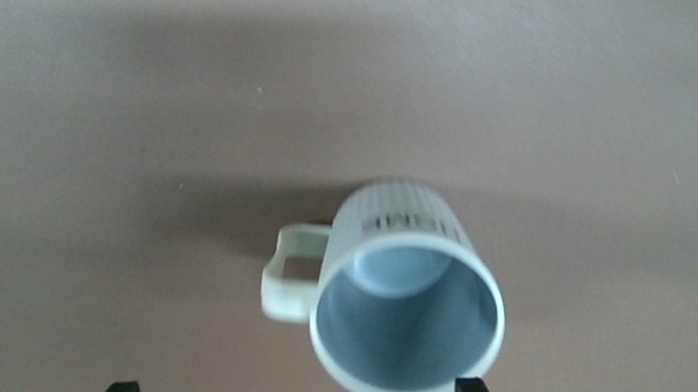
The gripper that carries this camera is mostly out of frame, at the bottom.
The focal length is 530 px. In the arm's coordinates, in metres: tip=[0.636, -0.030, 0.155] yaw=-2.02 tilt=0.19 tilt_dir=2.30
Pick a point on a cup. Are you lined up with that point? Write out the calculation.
Cup: at (404, 304)
Spot straight below the gripper: (320, 282)
Offset right in the image ≈ 0.042 m
Offset up in the image ≈ -0.050 m
Image right, in the arm's axes = (cos(yaw), sin(yaw)) = (cos(-2.02), sin(-2.02)) = (-0.434, -0.901)
Image up, in the arm's axes = (-sin(yaw), cos(yaw)) = (0.901, -0.434)
Move = offset right * image right + offset up * image up = 0.042 * (-0.434, -0.901) + (-0.050) * (0.901, -0.434) = (-0.063, -0.016) m
New position = tip + move = (0.636, -0.030) + (-0.063, -0.016) = (0.573, -0.046) m
Length of the move = sqrt((-0.063)^2 + (-0.016)^2) = 0.065 m
Lined up (within 0.02 m)? 0.065 >= 0.02, so no
